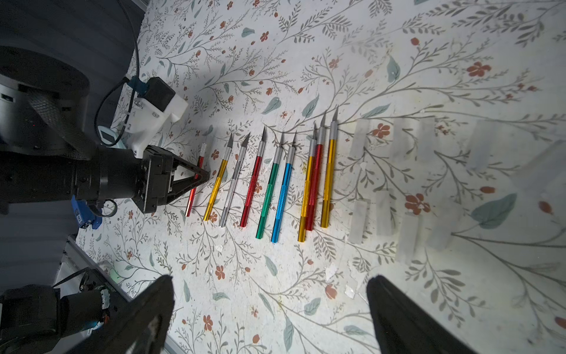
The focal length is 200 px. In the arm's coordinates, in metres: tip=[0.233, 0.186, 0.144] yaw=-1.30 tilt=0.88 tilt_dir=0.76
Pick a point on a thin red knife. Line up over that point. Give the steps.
Thin red knife: at (264, 135)
Where the gripper would land: (338, 261)
Error right in the image ≈ -0.090 m
Error up in the image ≈ 0.152 m
Image right, in the arm's axes = (cos(yaw), sin(yaw)) = (cos(-1.30), sin(-1.30)) = (0.267, -0.964)
Image up, in the arm's axes = (-sin(yaw), cos(yaw)) = (0.964, 0.267)
Move = error right × image right + error up × image up = -0.090 × (0.267, -0.964) + 0.152 × (0.964, 0.267) = (0.122, 0.127) m
Target = tip + move = (0.233, 0.186) + (0.122, 0.127) = (0.355, 0.313) m
Length of the move = √(0.122² + 0.127²) = 0.176 m
Lined up before moving (within 0.02 m)? 0.176 ≥ 0.02, so no
